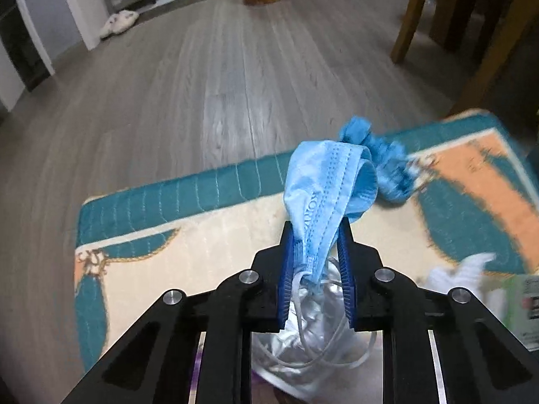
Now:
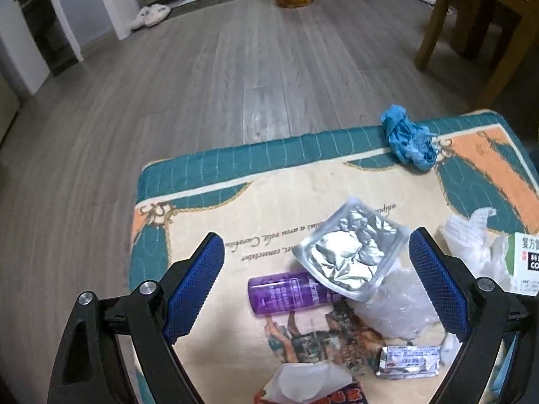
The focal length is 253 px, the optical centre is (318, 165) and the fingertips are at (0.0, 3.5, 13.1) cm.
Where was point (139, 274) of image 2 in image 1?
[84, 328]
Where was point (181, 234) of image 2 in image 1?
[115, 287]
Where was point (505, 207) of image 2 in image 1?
[503, 239]
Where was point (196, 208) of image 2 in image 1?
[126, 258]
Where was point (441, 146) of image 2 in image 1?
[421, 167]
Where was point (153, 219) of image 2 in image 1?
[90, 268]
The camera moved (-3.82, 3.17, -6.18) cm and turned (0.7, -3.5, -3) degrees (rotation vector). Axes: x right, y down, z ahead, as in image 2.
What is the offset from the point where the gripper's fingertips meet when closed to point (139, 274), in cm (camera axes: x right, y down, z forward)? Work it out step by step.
Match in image 1: (84, 328)
Lens distortion: too large to triangulate
Depth by eye ≈ 19.2 cm
Right of the camera ≈ -18.1 cm
Down from the camera ≈ 11.1 cm
Offset = (right, down, depth) − fingertips = (-18.1, 11.1, 19.2) − (0.0, 3.5, 13.1) = (-18.1, 7.6, 6.1) cm
Would the fingertips close on that exact spot? no
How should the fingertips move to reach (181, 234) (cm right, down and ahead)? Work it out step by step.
Match in image 1: (115, 287)
Lens distortion: too large to triangulate
Depth by eye ≈ 22.0 cm
Right of the camera ≈ -13.7 cm
Down from the camera ≈ 6.8 cm
Offset = (right, down, depth) − fingertips = (-13.7, 6.8, 22.0) − (0.0, 3.5, 13.1) = (-13.7, 3.3, 8.9) cm
Would the fingertips close on that exact spot? no
